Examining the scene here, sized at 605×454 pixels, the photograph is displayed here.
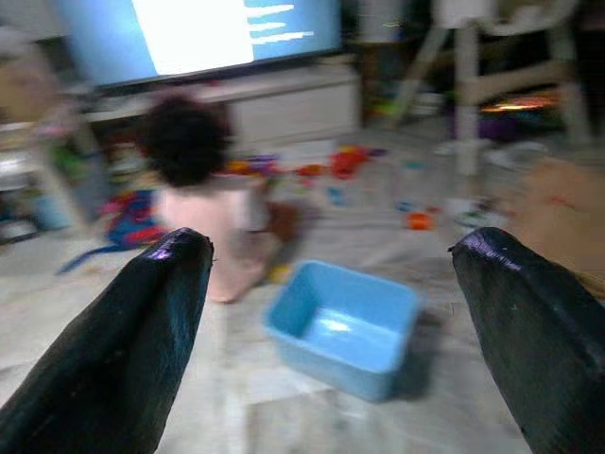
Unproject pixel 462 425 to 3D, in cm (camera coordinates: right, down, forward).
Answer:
(33.8, 42.9, 80.8)

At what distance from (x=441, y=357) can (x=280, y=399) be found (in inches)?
15.49

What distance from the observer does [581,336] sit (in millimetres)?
62

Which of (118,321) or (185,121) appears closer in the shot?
(118,321)

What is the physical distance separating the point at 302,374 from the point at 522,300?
0.914 metres

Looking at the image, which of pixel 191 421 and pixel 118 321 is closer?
pixel 118 321

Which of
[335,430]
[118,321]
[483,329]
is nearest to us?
[118,321]

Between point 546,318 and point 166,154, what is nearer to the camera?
point 546,318

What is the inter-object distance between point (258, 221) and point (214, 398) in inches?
17.64

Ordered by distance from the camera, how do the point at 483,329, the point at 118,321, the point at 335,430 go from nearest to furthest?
the point at 118,321 < the point at 483,329 < the point at 335,430

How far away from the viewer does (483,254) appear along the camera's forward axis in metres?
0.087

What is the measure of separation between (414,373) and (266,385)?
34.9 centimetres

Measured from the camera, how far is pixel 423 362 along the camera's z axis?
903 mm

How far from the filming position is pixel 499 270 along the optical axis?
0.260 ft

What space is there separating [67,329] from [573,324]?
8.4 centimetres

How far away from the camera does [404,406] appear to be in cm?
84.0

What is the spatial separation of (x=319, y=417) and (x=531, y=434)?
0.858 meters

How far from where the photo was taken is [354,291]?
94.9cm

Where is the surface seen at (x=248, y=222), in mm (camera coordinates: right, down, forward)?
(-144, 0, 1004)

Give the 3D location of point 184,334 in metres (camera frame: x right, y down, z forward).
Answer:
(-0.026, 0.024, 0.083)

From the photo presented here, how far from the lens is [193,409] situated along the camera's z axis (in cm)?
88.1

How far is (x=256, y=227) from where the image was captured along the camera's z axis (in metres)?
1.045

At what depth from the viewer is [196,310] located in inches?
3.73
